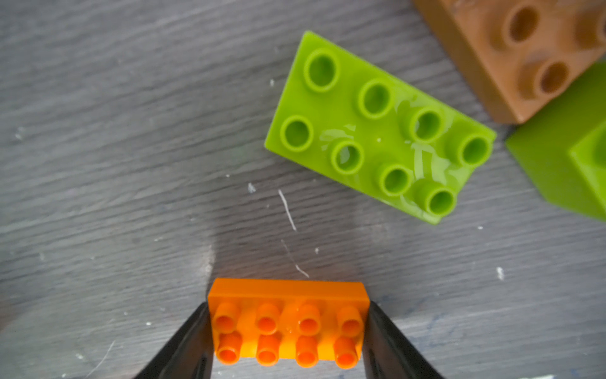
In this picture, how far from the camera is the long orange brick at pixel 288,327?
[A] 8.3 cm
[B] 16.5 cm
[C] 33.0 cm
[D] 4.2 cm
A
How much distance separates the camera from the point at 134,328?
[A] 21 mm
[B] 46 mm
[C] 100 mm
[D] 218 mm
C
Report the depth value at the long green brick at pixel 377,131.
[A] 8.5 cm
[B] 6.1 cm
B
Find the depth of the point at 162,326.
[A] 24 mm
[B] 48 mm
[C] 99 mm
C
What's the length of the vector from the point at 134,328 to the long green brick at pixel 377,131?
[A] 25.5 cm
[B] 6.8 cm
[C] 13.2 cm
C
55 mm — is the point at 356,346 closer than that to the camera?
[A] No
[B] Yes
A
